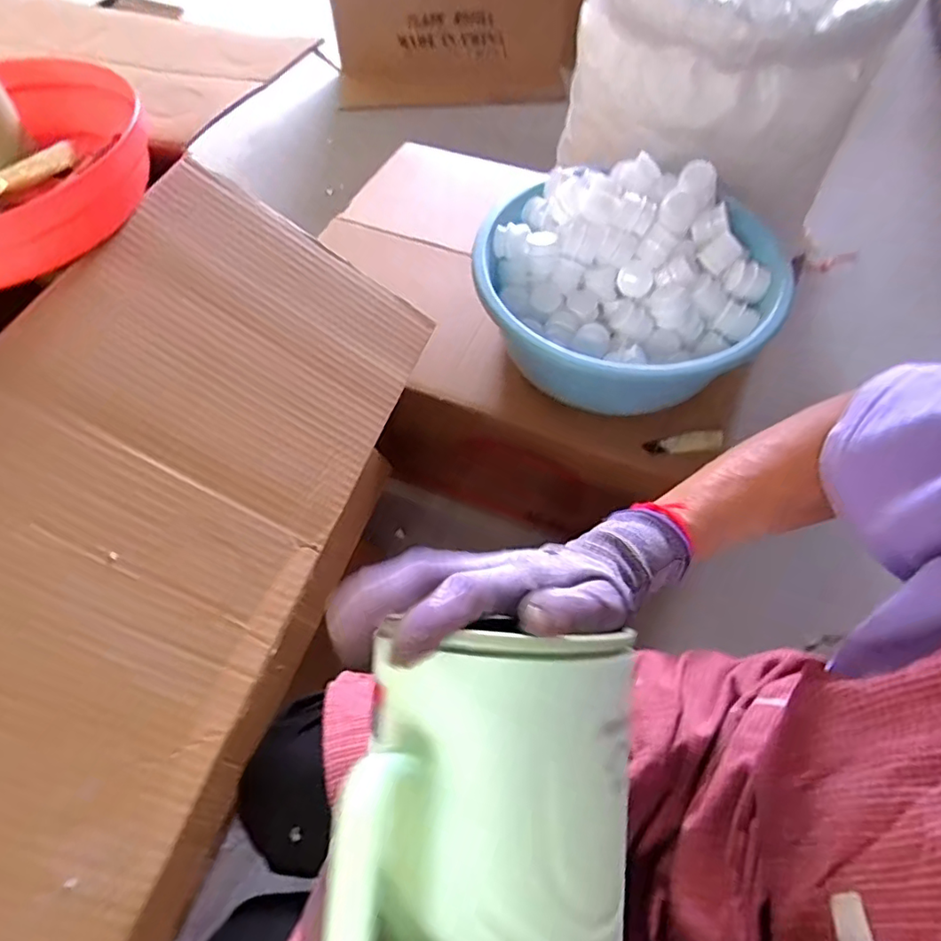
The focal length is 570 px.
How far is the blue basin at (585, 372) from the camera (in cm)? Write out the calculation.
Endpoints: (476, 294), (794, 294)
Physical size ≈ 39.9 cm
Size in pixels = 794 - 476 = 318 px
Distance = focal length * physical size / size in pixels = 570 * 39.9 / 318 = 71.5 cm
